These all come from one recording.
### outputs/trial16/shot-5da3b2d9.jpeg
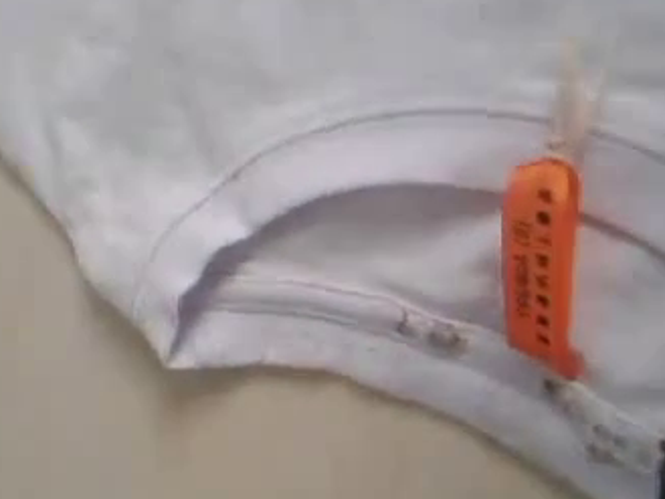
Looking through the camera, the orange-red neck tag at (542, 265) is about 8.7 inches away.
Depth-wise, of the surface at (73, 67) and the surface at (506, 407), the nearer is the surface at (506, 407).
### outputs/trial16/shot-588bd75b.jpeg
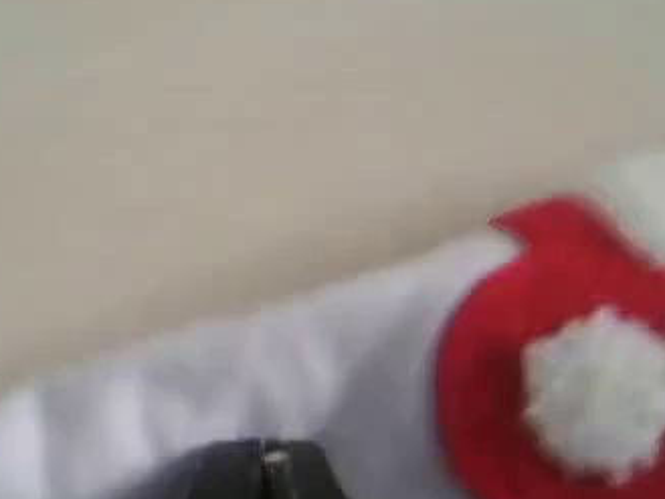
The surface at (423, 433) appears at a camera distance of 4.8 inches.
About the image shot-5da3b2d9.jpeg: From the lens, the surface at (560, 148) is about 9.0 inches away.
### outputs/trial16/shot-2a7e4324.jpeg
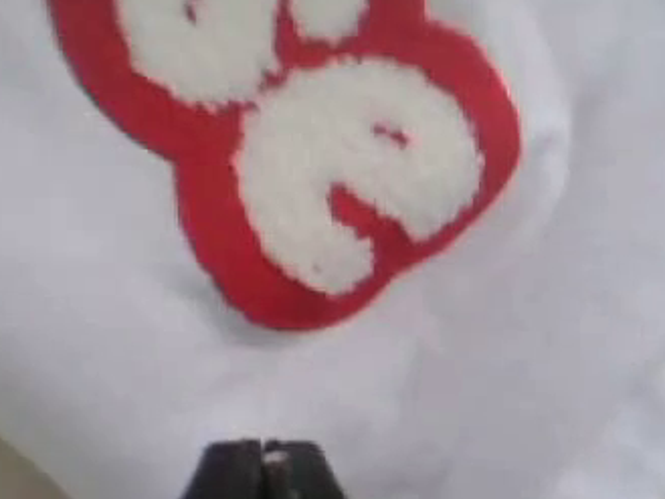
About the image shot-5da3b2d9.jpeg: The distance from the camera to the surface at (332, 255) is 10.2 inches.
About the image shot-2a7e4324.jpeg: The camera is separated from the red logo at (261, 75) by 8.1 inches.
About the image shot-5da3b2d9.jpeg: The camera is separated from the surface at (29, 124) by 11.9 inches.
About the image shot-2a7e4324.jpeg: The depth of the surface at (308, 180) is 8.2 inches.
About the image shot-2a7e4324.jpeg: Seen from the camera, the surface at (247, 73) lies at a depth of 8.0 inches.
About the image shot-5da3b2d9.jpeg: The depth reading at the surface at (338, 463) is 10.6 inches.
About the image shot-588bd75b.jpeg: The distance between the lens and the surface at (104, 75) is 6.7 inches.
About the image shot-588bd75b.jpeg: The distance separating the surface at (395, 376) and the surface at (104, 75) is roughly 3.2 inches.
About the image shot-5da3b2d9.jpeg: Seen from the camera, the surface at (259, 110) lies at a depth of 10.4 inches.
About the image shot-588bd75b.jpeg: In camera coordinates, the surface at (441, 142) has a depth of 7.0 inches.
